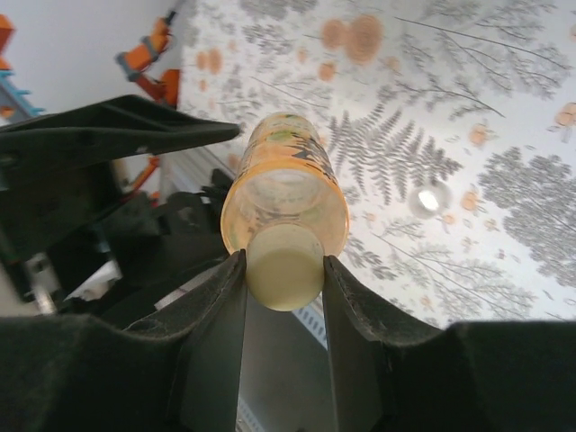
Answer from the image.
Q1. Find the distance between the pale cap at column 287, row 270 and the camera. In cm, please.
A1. 13.6 centimeters

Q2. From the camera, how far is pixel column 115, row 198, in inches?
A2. 8.8 inches

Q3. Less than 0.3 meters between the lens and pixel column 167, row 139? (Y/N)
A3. Y

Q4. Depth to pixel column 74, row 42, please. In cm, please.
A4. 56.7 centimeters

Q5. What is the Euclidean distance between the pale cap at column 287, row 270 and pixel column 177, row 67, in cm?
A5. 68.7 centimeters

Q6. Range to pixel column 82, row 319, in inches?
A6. 1.4 inches

